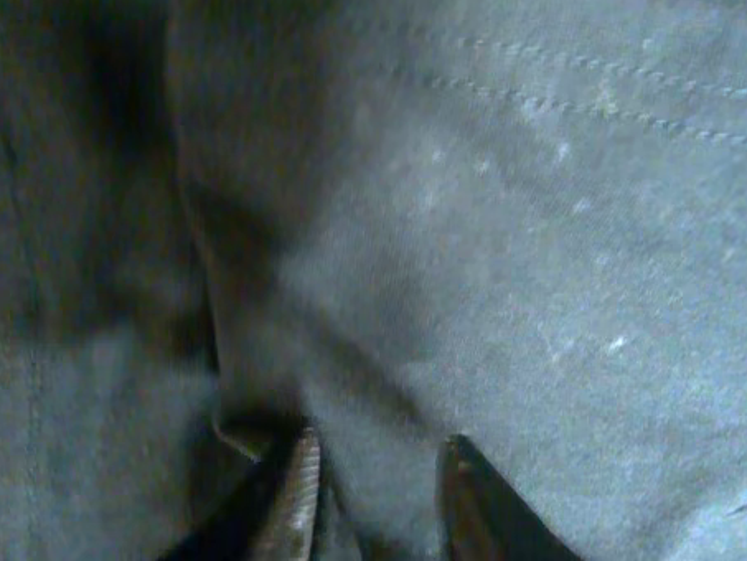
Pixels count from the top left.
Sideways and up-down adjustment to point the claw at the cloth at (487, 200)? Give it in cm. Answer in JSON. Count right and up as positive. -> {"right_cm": 2.0, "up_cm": 4.0}
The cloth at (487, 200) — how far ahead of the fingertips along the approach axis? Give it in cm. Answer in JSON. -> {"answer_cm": 2.0}
